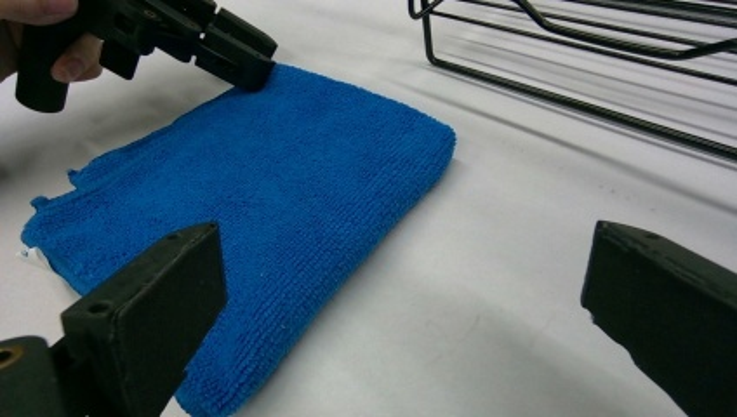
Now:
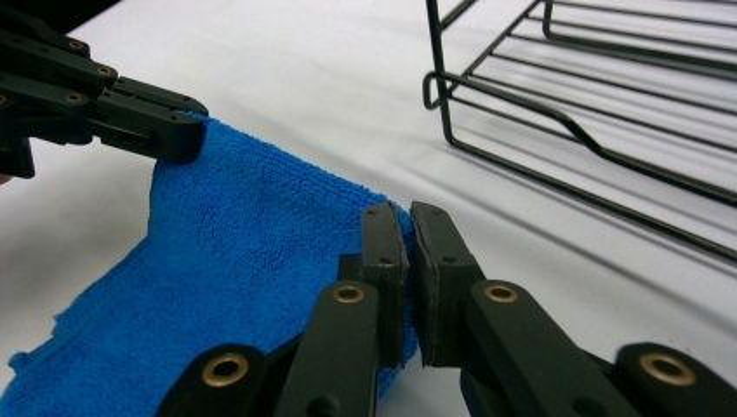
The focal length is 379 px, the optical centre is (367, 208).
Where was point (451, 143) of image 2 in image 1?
[431, 61]
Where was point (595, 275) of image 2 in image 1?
[545, 147]
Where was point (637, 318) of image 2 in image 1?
[576, 174]
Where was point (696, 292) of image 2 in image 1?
[623, 155]
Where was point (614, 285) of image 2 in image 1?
[560, 154]
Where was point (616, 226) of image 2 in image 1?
[565, 115]
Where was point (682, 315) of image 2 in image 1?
[611, 170]
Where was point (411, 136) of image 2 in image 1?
[397, 59]
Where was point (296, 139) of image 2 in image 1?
[295, 64]
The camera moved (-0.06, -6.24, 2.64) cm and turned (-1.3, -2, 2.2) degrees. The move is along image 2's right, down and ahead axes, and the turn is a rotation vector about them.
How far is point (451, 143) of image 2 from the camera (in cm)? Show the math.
Match in image 1: (431, 61)
Lens distortion: small
Without the rotation = (431, 61) rotated by (1.3, 2, -2.2) degrees = (439, 47)
Parallax in y = 47 - 143 = -96 px
Pixels from centre = 47 - 208 = -161 px
Depth = (focal length * move down - pixels from centre * move ahead) / parallax = (379 * (-6.24) - (-161) * 2.64) / (-96) = (-2364.96 - (-425.04)) / (-96) = -1939.92 / (-96) = 20.2 cm
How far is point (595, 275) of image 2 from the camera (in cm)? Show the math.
Match in image 1: (545, 147)
Lens distortion: small
Without the rotation = (545, 147) rotated by (1.3, 2, -2.2) degrees = (559, 130)
Parallax in y = 130 - 275 = -145 px
Pixels from centre = 130 - 208 = -78 px
Depth = (focal length * move down - pixels from centre * move ahead) / parallax = (379 * (-6.24) - (-78) * 2.64) / (-145) = (-2364.96 - (-205.92)) / (-145) = -2159.04 / (-145) = 14.9 cm
